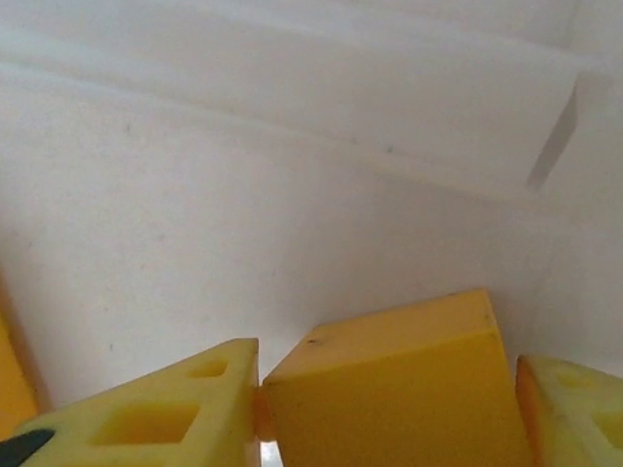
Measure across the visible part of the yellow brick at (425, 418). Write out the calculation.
Real span ≈ 3.6 cm
Edges: (281, 453), (514, 398)
Span in the image = √((514 - 281)² + (453 - 398)²) = 239 px
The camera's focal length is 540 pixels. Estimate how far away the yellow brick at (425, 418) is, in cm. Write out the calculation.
Distance from the camera = focal length · real span / span in the image = 540 · 3.6 / 239 = 8.1 cm
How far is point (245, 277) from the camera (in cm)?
11.6
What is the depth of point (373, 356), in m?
0.08
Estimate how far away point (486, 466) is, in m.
0.08
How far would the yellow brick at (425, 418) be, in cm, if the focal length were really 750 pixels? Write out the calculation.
Distance from the camera = focal length · real span / span in the image = 750 · 3.6 / 239 = 11.3 cm
